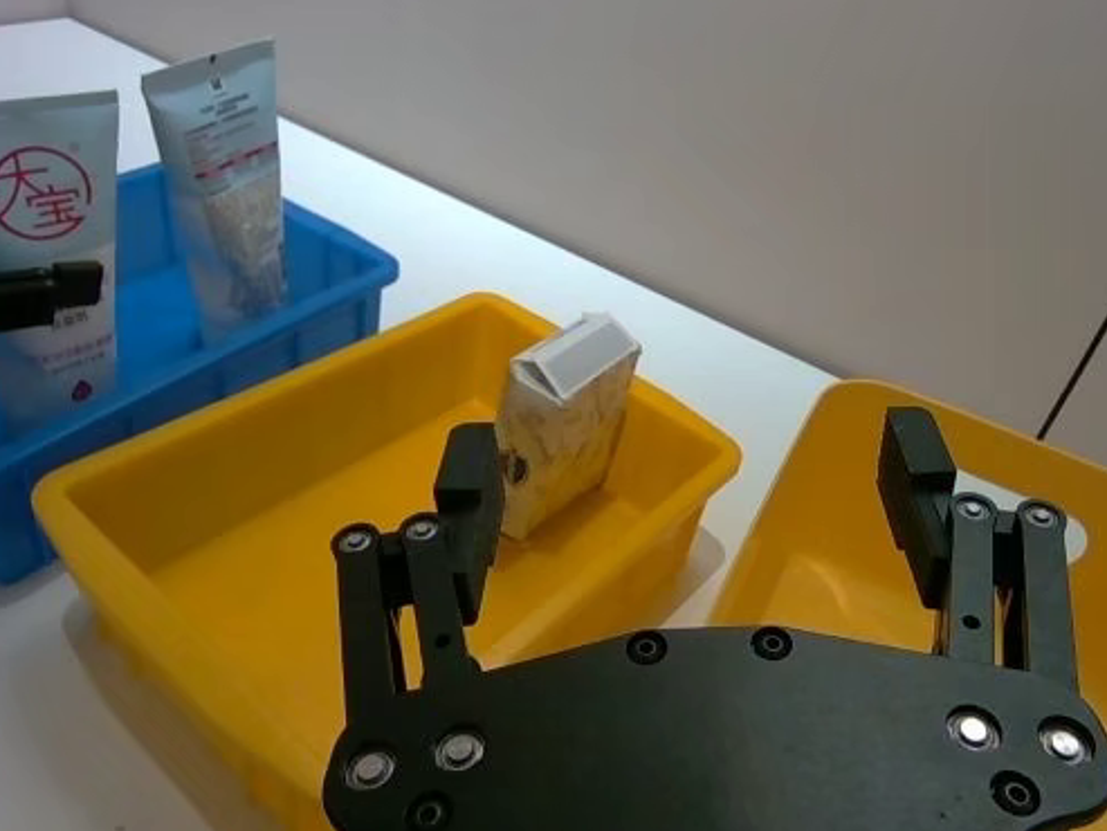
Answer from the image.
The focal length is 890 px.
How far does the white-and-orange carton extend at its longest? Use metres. 0.110m
